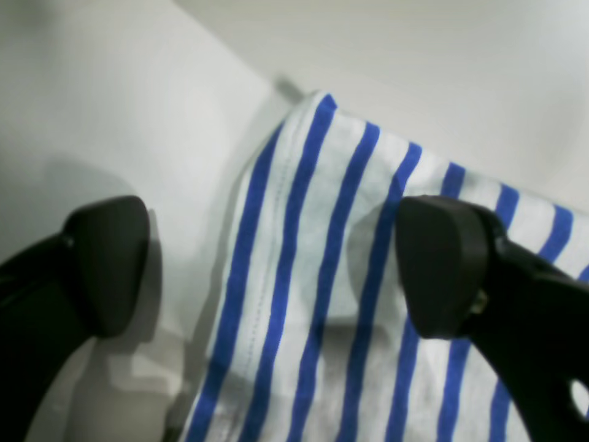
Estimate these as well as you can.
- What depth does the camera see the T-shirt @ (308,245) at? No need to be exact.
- 0.12 metres.
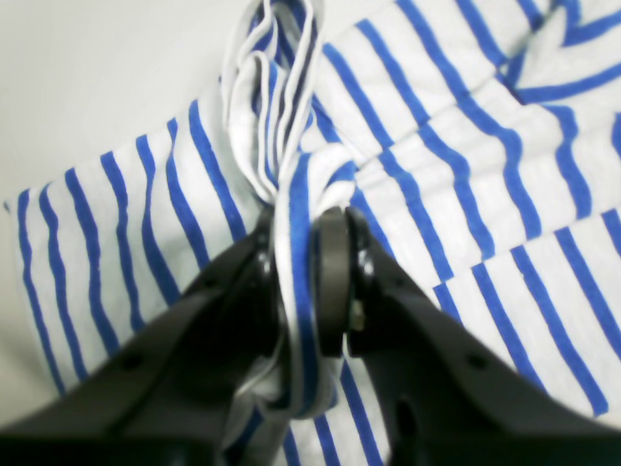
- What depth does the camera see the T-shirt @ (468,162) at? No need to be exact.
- 0.16 metres.
